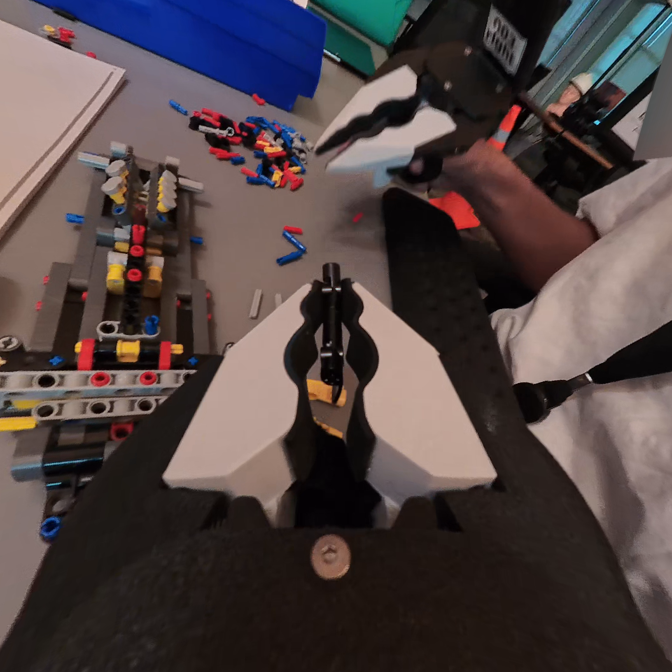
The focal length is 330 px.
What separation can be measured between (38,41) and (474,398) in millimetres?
424

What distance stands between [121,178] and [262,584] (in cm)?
20.5

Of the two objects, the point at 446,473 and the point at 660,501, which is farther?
the point at 660,501

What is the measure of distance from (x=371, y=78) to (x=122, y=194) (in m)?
0.20

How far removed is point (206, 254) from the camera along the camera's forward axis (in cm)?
22.4

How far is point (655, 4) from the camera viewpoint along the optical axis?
4.05 m

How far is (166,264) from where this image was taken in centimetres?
19.4

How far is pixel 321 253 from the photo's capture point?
282 millimetres

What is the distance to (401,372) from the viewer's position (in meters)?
0.09

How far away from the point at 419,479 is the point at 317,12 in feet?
4.09

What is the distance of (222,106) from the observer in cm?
35.0

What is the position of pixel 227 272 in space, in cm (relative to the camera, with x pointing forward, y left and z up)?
(22.4, 7.4, 4.4)

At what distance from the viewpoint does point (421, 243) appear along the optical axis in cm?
33.0

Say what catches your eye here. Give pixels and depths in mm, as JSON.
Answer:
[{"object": "grey table", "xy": [240, 222], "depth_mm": 258}]

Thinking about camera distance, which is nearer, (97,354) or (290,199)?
(97,354)

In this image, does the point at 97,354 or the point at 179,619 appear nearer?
the point at 179,619

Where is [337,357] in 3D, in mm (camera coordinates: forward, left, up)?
(128, -1, -8)

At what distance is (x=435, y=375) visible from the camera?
90 millimetres
